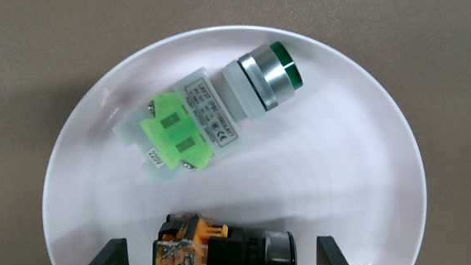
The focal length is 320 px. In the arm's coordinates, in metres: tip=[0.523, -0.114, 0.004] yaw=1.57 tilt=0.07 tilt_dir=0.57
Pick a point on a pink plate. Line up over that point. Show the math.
Pink plate: at (365, 176)
Where the gripper would land: (222, 243)
Offset right in the image ≈ 0.077 m
Offset up in the image ≈ 0.031 m
Image right, in the arm's axes = (cos(yaw), sin(yaw)) = (cos(1.57), sin(1.57)) = (0.001, 1.000)
Image up, in the arm's axes = (-sin(yaw), cos(yaw)) = (-1.000, 0.001)
Move = offset right · image right + offset up · image up = 0.077 · (0.001, 1.000) + 0.031 · (-1.000, 0.001) = (-0.031, 0.077) m
New position = tip + move = (0.523, -0.114) + (-0.031, 0.077) = (0.492, -0.037) m
Distance to move = √((-0.031)² + 0.077²) = 0.083 m
Already lined up (within 0.02 m)? 0.083 ≥ 0.02, so no
